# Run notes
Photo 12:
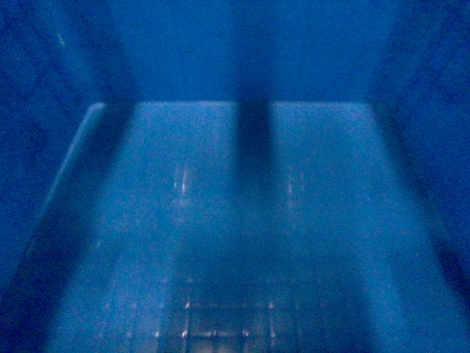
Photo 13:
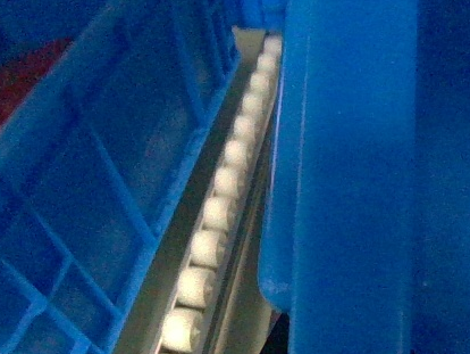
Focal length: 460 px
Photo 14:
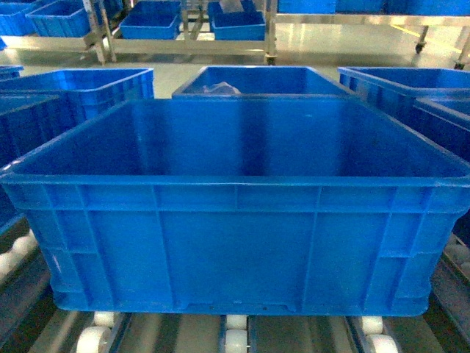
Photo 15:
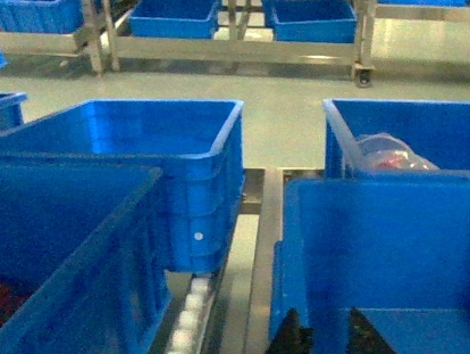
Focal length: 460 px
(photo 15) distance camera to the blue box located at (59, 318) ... 30 centimeters
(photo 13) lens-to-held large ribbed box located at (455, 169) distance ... 21 centimeters
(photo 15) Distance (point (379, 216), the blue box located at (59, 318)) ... 33 centimeters
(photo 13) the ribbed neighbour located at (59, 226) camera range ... 26 centimeters
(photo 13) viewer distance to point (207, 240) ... 36 centimeters
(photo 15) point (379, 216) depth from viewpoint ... 48 centimeters
